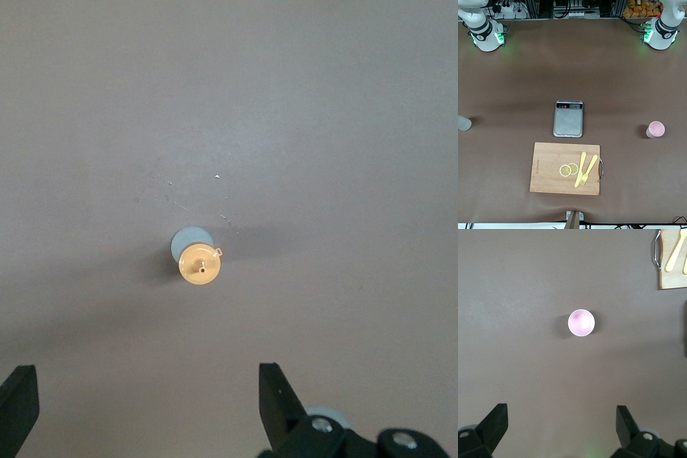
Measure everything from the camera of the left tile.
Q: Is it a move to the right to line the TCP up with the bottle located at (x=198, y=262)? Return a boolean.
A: true
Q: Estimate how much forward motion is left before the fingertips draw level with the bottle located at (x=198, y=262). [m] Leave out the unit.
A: 0.314
